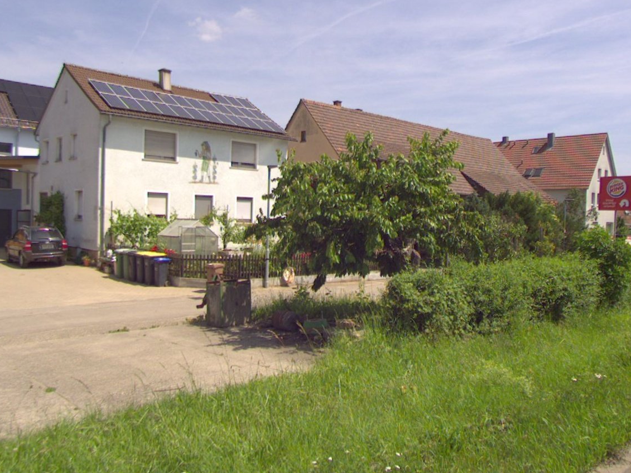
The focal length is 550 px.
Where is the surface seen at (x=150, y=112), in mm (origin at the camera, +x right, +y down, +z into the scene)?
(-7546, -5479, 25095)

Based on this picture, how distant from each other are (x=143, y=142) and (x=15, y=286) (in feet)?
31.1

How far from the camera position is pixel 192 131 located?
2678 centimetres

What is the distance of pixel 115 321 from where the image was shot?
1221 cm

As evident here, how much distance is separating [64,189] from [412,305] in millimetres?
23499

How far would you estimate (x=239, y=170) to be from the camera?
2873cm

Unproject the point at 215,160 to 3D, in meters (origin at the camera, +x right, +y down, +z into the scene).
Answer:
(-5.04, -3.68, 27.76)

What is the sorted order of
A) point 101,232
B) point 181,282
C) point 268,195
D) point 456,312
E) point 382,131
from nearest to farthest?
1. point 456,312
2. point 268,195
3. point 181,282
4. point 101,232
5. point 382,131

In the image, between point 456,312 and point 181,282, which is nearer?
point 456,312

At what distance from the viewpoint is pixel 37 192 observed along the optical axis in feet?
98.8

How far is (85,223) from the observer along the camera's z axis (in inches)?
978

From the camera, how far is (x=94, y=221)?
24.1 meters

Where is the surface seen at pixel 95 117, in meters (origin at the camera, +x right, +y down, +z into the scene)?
(-9.66, -5.04, 23.97)

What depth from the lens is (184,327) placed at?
11.3 meters

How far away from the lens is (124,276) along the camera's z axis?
2051cm

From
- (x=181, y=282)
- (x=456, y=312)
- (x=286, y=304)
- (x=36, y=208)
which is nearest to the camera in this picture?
(x=456, y=312)

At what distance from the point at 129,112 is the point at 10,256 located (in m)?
8.34

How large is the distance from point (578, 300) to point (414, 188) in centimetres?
449

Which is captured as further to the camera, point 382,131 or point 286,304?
point 382,131

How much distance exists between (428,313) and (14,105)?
33.7m

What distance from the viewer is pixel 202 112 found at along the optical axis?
27.9 metres

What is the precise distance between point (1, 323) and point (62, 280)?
27.6 ft

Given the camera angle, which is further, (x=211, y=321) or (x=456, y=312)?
(x=211, y=321)
